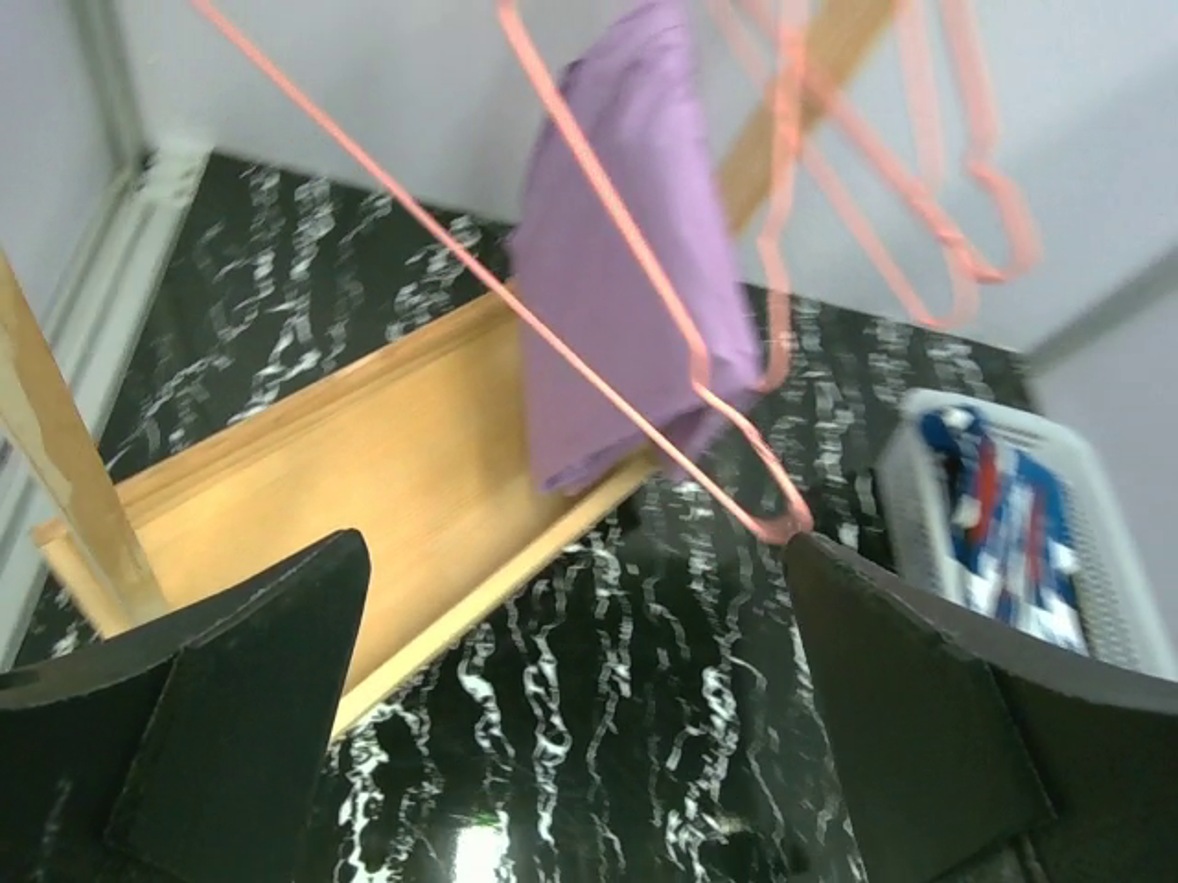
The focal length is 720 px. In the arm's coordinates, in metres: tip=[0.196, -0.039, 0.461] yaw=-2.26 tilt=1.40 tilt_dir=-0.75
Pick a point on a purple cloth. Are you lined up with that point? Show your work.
Purple cloth: pixel (632, 100)
Spot straight below the gripper: (380, 769)
Error right in the image ≈ 0.069 m
Error up in the image ≈ 0.349 m
Image right, in the arm's axes = (cos(yaw), sin(yaw)) = (cos(-2.26), sin(-2.26)) = (-0.636, -0.772)
Image up, in the arm's axes = (-sin(yaw), cos(yaw)) = (0.772, -0.636)
Move = error right × image right + error up × image up = 0.069 × (-0.636, -0.772) + 0.349 × (0.772, -0.636) = (0.226, -0.275) m
New position = tip + move = (0.196, -0.039) + (0.226, -0.275) = (0.422, -0.314) m
Length of the move = √(0.226² + (-0.275)²) = 0.356 m
Lined up (within 0.02 m)? 0.356 ≥ 0.02, so no
